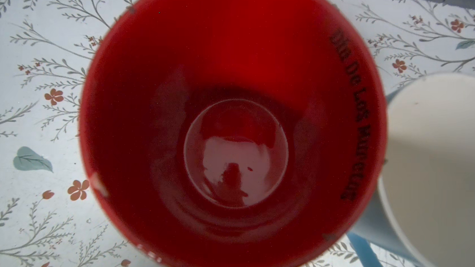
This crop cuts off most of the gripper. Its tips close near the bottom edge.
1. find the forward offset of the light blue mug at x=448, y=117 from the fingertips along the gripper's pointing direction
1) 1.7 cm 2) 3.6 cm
2
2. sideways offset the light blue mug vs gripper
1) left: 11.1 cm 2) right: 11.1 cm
2
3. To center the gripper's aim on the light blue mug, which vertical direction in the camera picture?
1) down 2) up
2
